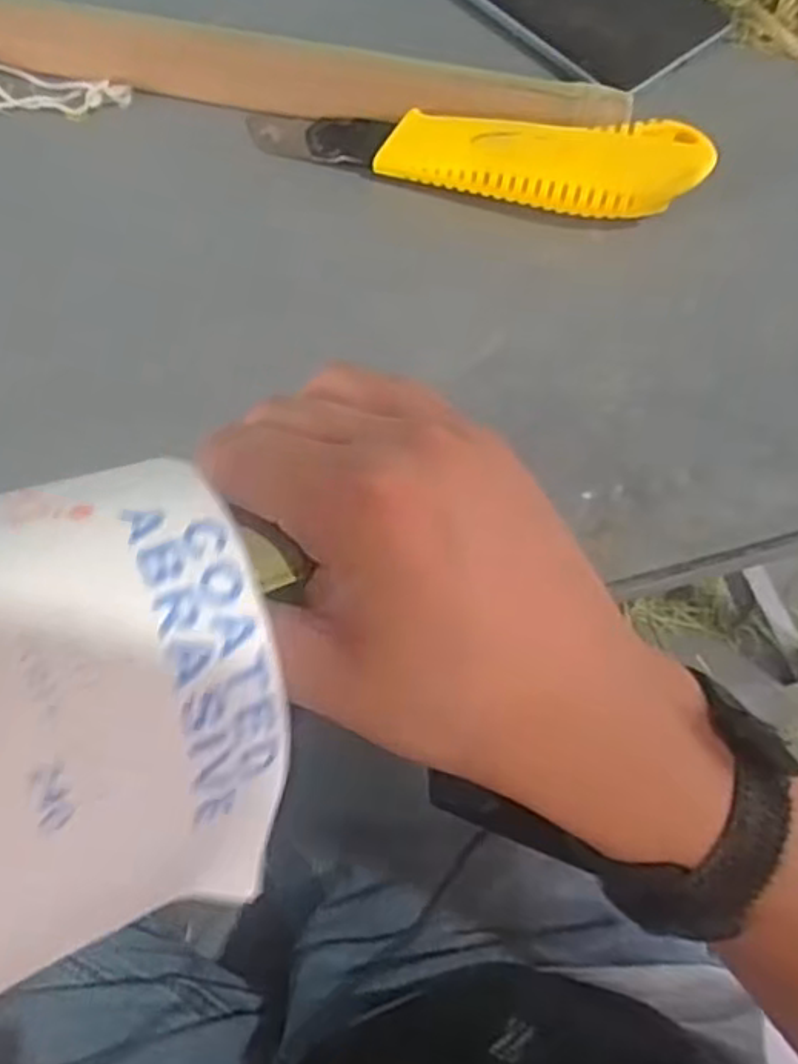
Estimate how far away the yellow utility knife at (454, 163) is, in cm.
32.8
